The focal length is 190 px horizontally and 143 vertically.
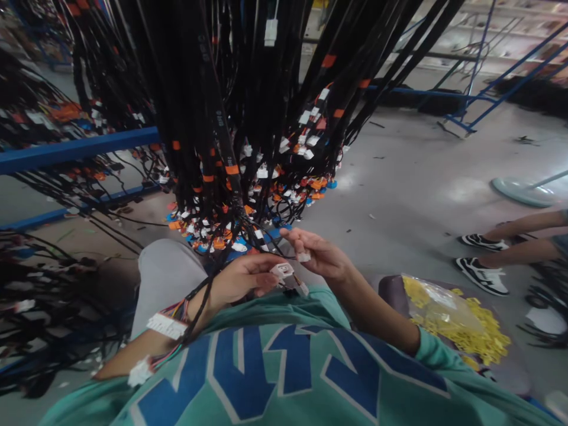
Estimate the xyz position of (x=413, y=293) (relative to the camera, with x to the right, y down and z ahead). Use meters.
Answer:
(0.348, 0.293, 0.582)

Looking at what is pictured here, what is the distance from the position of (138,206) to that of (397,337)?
124.9 centimetres

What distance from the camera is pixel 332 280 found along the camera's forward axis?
0.980 ft

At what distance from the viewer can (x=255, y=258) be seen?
24.1 cm

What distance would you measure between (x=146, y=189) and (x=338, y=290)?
3.282 feet

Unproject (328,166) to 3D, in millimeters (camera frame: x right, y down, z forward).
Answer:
(123, -177, 569)

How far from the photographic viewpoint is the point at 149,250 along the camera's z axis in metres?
0.43

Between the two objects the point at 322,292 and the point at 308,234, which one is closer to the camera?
the point at 308,234

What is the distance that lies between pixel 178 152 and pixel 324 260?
340 millimetres

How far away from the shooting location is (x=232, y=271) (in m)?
0.23

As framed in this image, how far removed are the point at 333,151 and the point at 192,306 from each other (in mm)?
540

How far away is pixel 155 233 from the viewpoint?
98.2cm

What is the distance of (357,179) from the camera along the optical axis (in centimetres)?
171.4

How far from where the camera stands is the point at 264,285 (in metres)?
0.22

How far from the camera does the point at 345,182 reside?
5.522 feet

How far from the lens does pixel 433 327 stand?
53.6 cm

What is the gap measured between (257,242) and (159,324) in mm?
203

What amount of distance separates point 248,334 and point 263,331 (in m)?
0.02

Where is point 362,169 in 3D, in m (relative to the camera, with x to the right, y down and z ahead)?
(0.671, -0.502, 1.802)
